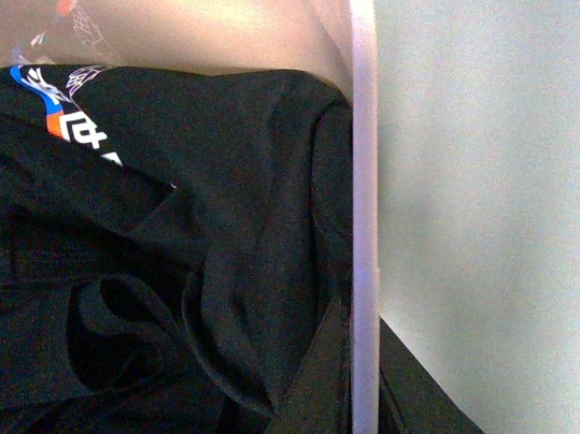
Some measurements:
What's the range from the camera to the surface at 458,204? Around 32.7 centimetres
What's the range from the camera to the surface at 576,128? Around 31.2 centimetres
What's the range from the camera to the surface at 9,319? Around 23.5 centimetres
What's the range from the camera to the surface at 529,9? Around 32.0 centimetres
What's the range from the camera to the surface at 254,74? Around 19.2 centimetres
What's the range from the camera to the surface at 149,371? Around 24.3 centimetres
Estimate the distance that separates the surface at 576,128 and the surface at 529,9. Around 9.9 centimetres
